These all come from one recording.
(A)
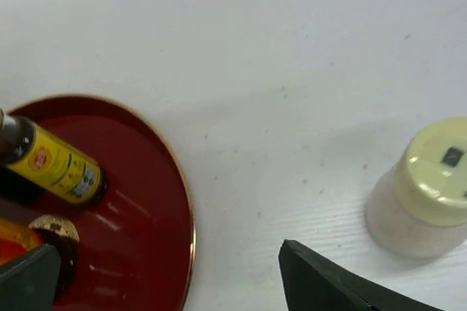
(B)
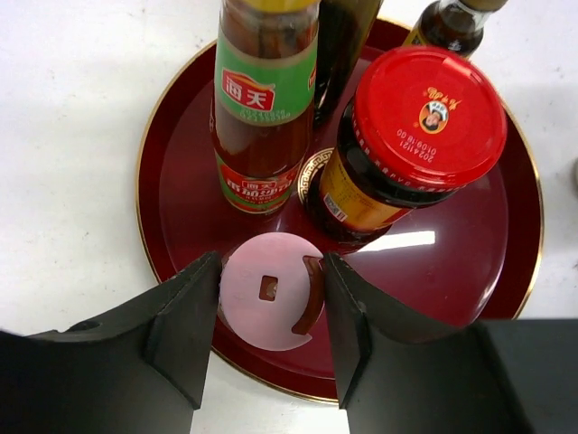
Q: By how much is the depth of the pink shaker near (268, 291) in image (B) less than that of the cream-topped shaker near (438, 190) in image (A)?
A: 4.5 cm.
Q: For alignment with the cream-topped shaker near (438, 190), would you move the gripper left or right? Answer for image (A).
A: Right.
